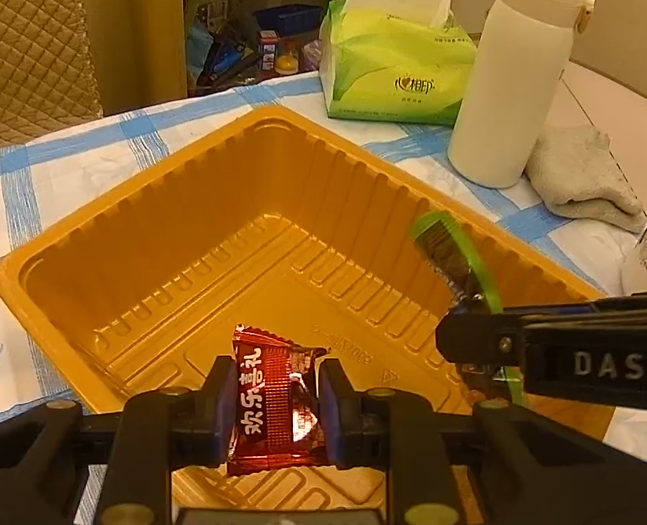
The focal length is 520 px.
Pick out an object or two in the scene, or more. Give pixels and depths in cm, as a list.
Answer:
- red candy packet (275, 405): 14.7 cm
- orange tray (127, 248): 28.2 cm

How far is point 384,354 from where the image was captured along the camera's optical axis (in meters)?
0.301

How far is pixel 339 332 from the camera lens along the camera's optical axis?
1.012 ft

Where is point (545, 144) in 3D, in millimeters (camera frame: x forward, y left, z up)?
(420, -198, 101)

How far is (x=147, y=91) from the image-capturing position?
114.0 centimetres

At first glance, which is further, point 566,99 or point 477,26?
point 477,26

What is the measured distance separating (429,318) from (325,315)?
0.066 meters

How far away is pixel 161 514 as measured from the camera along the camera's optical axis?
61 millimetres

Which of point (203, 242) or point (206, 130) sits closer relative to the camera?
point (203, 242)

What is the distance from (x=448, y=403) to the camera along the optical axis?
0.283 metres

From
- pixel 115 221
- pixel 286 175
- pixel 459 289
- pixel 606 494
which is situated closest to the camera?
pixel 606 494

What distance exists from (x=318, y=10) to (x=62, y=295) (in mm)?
1091

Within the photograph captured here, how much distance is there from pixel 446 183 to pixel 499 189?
48 millimetres

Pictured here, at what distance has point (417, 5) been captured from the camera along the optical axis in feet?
1.341

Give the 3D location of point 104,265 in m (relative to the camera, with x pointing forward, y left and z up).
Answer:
(0.273, 0.122, -0.003)

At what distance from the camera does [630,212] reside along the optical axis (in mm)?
390

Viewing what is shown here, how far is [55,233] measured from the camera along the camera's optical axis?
245 millimetres

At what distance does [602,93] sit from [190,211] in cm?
56.1
